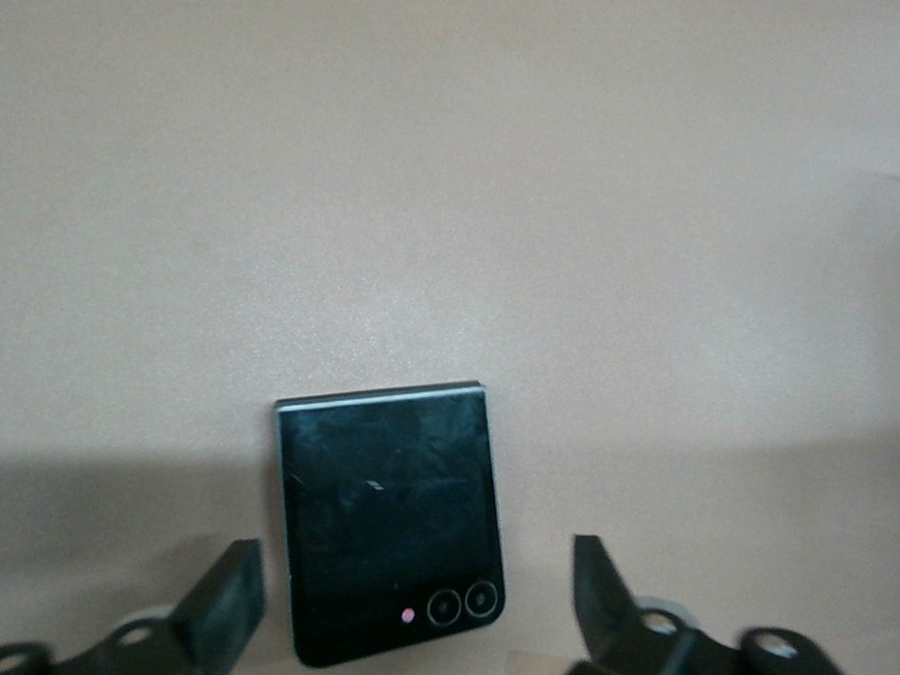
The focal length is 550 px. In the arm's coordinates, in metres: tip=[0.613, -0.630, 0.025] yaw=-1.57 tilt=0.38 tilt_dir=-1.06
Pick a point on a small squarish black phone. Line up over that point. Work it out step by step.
Small squarish black phone: pixel (388, 519)
Going straight down, the gripper lands at: (406, 536)
Offset right in the picture ≈ -0.006 m
Offset up in the picture ≈ 0.006 m
Picture right, in the arm's axes = (cos(yaw), sin(yaw)) = (cos(-1.57), sin(-1.57)) = (0.001, -1.000)
Picture up, in the arm's axes = (-sin(yaw), cos(yaw)) = (1.000, 0.001)
Move = offset right · picture right + offset up · picture up = -0.006 · (0.001, -1.000) + 0.006 · (1.000, 0.001) = (0.006, 0.006) m
New position = tip + move = (0.613, -0.630) + (0.006, 0.006) = (0.619, -0.624) m
Length of the move = √(0.006² + 0.006²) = 0.008 m
Lined up before moving (within 0.02 m)? 0.008 < 0.02, so yes
